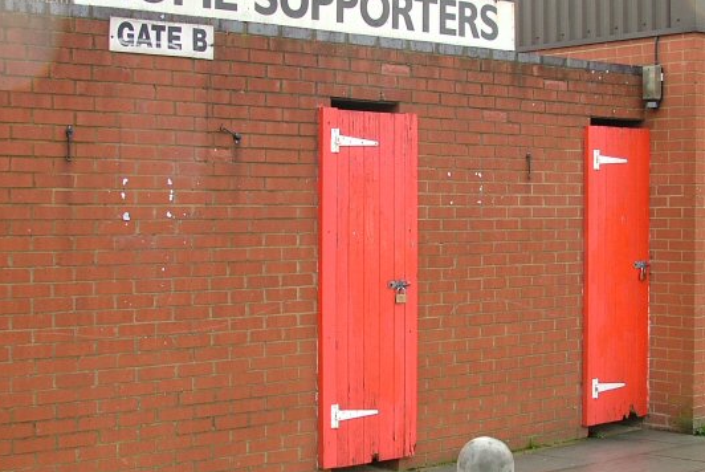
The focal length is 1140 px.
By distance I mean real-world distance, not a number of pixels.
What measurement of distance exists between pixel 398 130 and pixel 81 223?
9.05ft

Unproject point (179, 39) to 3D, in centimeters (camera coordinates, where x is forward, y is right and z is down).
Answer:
(758, -116, -132)

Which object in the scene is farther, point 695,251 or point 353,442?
point 695,251

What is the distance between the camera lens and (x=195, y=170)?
25.1 ft

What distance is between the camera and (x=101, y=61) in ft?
23.7

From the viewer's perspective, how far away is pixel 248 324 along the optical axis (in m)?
7.94

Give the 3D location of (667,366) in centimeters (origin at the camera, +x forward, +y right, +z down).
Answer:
(1079, 294, 122)

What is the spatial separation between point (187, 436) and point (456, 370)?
2578 mm

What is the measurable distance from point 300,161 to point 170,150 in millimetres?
1075

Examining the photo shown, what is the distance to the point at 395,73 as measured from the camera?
885cm

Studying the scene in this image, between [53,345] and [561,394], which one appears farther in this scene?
[561,394]

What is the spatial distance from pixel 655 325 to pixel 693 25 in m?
2.81

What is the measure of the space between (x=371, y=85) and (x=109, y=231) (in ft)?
8.20

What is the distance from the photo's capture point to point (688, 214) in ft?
35.1

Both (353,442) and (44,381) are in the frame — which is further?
(353,442)

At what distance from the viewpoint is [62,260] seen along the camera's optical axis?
7.03 meters

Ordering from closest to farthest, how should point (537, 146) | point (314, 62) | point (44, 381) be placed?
point (44, 381), point (314, 62), point (537, 146)

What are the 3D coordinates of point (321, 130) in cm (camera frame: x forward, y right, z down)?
(828, -23, -77)

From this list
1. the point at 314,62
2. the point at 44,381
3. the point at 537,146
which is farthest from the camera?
the point at 537,146

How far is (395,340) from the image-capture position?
28.7 ft

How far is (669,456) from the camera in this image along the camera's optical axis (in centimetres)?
962

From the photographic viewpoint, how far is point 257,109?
26.2 ft

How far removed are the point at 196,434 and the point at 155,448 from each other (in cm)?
32
